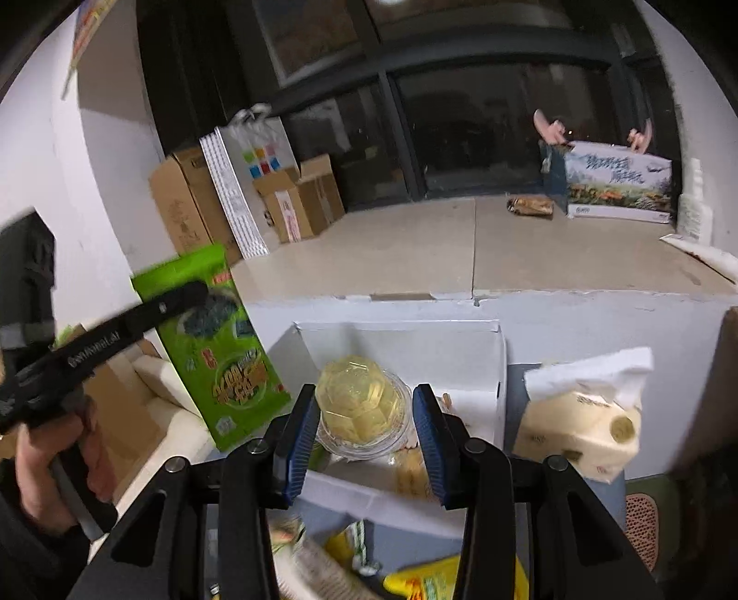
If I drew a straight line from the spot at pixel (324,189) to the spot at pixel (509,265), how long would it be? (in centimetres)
61 cm

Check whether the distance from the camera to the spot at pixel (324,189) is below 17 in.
no

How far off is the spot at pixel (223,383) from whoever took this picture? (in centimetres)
20 cm

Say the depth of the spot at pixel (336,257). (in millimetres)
564 mm

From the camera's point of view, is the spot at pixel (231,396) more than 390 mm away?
no

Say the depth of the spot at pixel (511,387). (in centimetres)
34 cm

